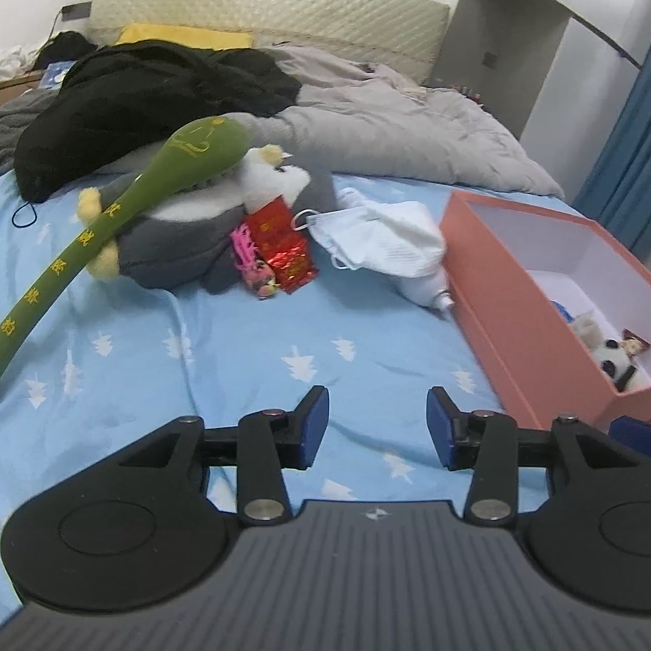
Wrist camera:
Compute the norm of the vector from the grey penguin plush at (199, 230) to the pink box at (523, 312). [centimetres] 32.3cm
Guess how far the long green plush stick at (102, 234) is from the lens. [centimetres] 27.8cm
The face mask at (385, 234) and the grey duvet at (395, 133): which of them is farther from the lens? the grey duvet
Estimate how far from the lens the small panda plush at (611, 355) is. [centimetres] 38.8cm
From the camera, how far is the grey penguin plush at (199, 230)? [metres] 0.343m
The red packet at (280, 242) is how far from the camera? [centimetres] 40.9cm
